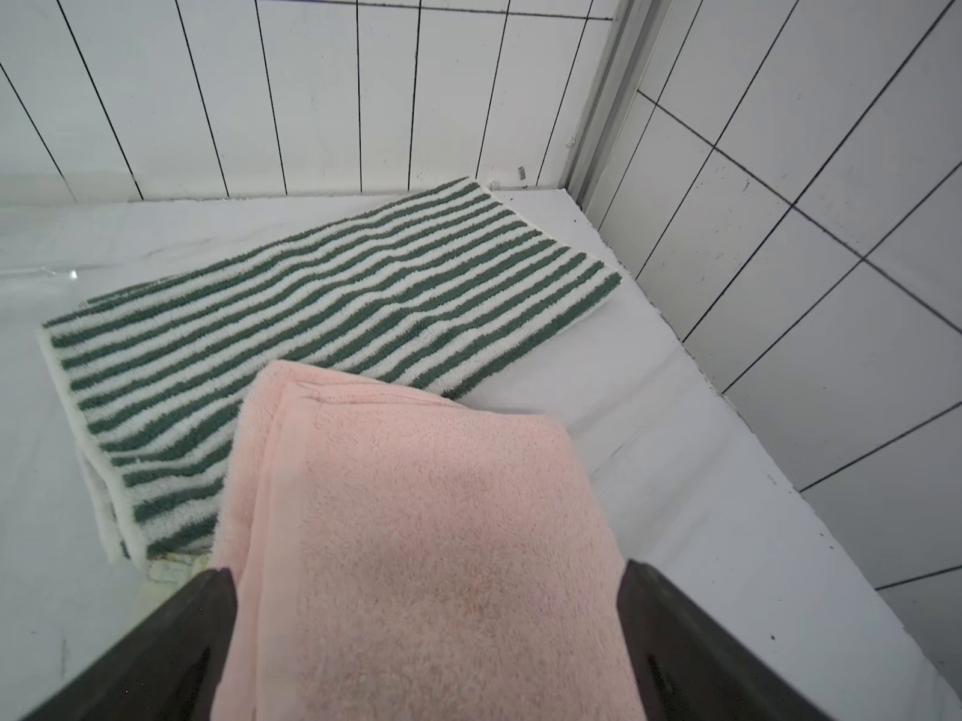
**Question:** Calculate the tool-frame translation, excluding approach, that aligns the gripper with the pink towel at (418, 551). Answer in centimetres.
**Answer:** Move 0.6cm to the left and 5.5cm down.

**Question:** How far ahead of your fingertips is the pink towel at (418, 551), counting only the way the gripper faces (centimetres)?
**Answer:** Roughly 5.6cm ahead of the tips.

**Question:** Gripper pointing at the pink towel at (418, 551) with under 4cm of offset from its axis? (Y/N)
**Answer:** N

